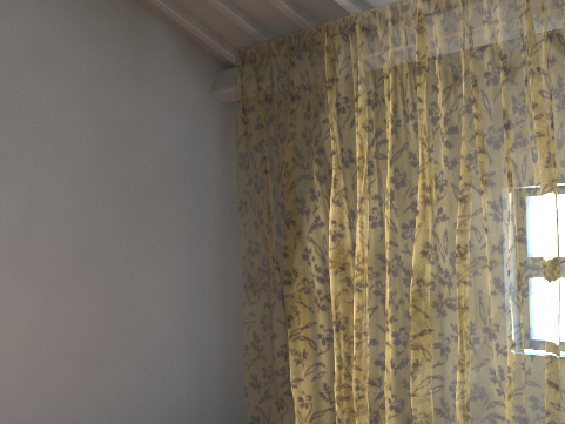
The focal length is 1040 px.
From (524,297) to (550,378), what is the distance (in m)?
6.08

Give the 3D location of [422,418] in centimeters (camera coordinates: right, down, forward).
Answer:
(289, 429, 2198)

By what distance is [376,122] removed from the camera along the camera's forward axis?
15941 millimetres

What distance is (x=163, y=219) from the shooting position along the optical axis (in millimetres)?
6814

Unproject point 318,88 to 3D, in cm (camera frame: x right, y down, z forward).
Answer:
(56, -192, 1627)

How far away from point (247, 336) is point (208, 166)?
34.1 feet

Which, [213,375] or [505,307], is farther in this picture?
[505,307]

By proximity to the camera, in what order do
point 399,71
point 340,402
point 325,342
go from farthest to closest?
point 340,402
point 325,342
point 399,71

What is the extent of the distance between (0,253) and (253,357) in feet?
37.4

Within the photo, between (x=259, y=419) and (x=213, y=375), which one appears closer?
(x=213, y=375)

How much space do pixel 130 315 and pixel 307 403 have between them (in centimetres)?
1792

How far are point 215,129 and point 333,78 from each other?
18.1 m

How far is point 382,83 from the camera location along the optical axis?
15.7m

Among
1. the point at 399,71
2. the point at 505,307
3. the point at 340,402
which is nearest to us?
the point at 505,307

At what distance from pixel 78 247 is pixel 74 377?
799 millimetres

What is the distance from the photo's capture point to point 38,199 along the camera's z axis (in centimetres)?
624

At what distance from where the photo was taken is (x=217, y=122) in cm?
714

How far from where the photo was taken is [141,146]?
22.1 feet

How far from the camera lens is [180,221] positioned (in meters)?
6.90

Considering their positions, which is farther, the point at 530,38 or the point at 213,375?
the point at 530,38

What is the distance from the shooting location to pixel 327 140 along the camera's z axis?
16649 millimetres

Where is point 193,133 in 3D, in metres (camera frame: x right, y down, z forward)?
(-0.60, -0.53, 7.00)

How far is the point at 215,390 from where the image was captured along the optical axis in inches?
276
